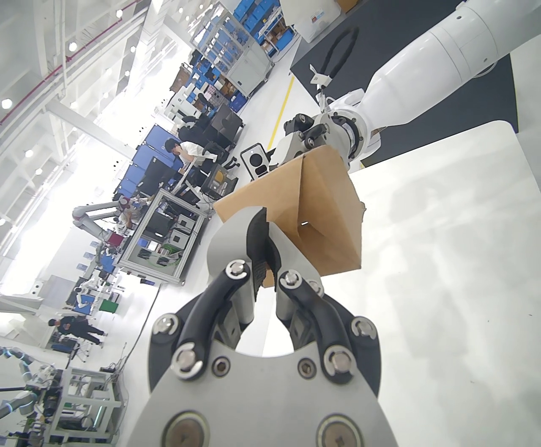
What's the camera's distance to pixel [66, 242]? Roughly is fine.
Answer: approx. 250 in
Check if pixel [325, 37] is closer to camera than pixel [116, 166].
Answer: yes
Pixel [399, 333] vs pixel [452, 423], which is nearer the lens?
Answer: pixel [452, 423]
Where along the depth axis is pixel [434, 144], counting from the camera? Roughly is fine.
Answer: approx. 19 in
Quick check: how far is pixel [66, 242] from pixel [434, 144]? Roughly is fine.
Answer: approx. 361 in
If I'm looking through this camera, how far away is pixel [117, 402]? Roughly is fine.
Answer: approx. 101 in
